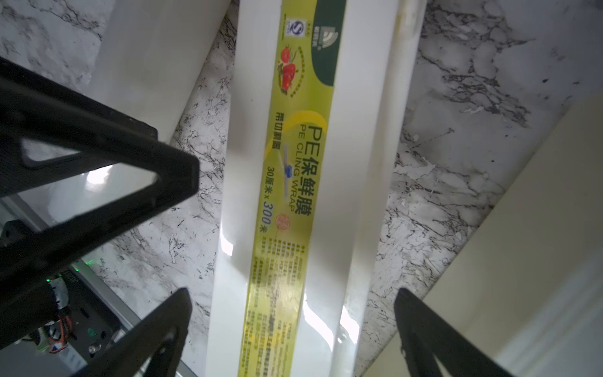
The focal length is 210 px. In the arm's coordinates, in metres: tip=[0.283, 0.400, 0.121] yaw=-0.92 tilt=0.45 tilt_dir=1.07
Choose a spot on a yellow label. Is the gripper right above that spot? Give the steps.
Yellow label: at (293, 182)
Spot straight below the gripper: (300, 292)
Gap right in the picture ≈ -0.004 m
Gap up in the picture ≈ 0.051 m
Picture right, in the arm's axes = (cos(yaw), sin(yaw)) = (cos(-0.92), sin(-0.92)) = (0.606, -0.796)
Picture up, in the arm's axes = (-sin(yaw), cos(yaw)) = (0.796, 0.606)
Move = gap right × picture right + gap up × picture up = -0.004 × (0.606, -0.796) + 0.051 × (0.796, 0.606) = (0.038, 0.034) m
New position = tip + move = (0.283, 0.400) + (0.038, 0.034) = (0.321, 0.434) m
Length of the move = √(0.038² + 0.034²) = 0.051 m
Lined up (within 0.02 m)? 0.051 ≥ 0.02, so no
